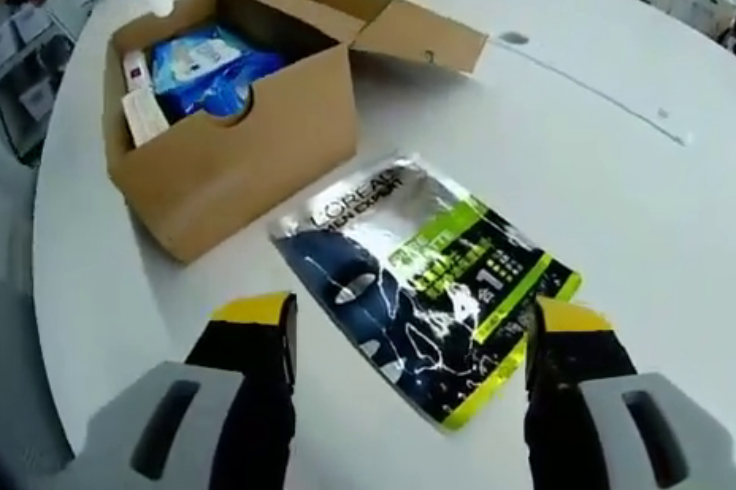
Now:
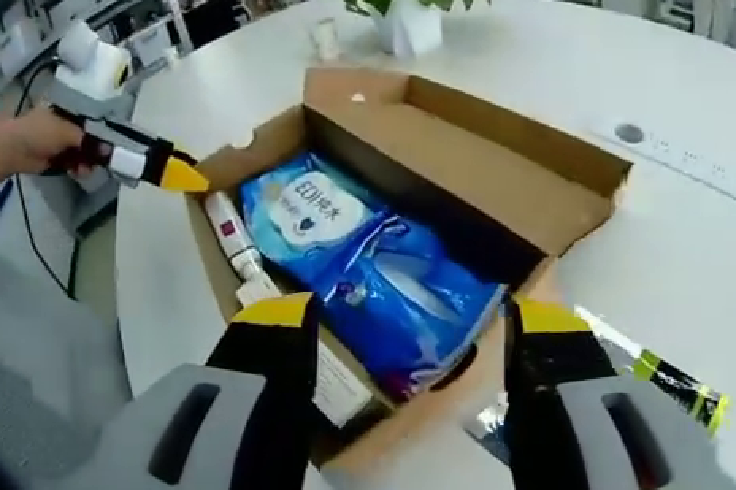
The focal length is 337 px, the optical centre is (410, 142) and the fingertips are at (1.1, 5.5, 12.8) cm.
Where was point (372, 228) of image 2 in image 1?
[236, 61]
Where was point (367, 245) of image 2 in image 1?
[228, 70]
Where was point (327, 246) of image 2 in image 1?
[201, 76]
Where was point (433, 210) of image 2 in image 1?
[286, 45]
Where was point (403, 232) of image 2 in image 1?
[255, 55]
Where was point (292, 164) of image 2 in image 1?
[201, 33]
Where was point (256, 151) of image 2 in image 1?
[173, 19]
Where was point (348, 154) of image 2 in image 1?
[244, 22]
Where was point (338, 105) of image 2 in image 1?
out of view
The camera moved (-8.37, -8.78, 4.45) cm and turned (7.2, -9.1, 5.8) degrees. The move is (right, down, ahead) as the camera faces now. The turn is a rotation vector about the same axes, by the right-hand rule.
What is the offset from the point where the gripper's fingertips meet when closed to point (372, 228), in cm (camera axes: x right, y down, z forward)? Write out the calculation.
In image 1: (236, 61)
Lens distortion: too large to triangulate
Estimated depth ≈ 24.5 cm
Right of the camera ≈ -2.8 cm
Down from the camera ≈ 6.5 cm
Offset = (right, down, depth) - fingertips = (-2.8, 6.5, 24.5) - (1.1, 5.5, 12.8) = (-3.9, 1.0, 11.7) cm
Is that point where the fingertips would close? no
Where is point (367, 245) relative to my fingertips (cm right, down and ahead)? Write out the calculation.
In image 1: (228, 70)
Lens distortion: too large to triangulate
Estimated depth ≈ 23.2 cm
Right of the camera ≈ -3.1 cm
Down from the camera ≈ 7.4 cm
Offset = (right, down, depth) - fingertips = (-3.1, 7.4, 23.2) - (1.1, 5.5, 12.8) = (-4.2, 1.9, 10.4) cm
Is that point where the fingertips would close? no
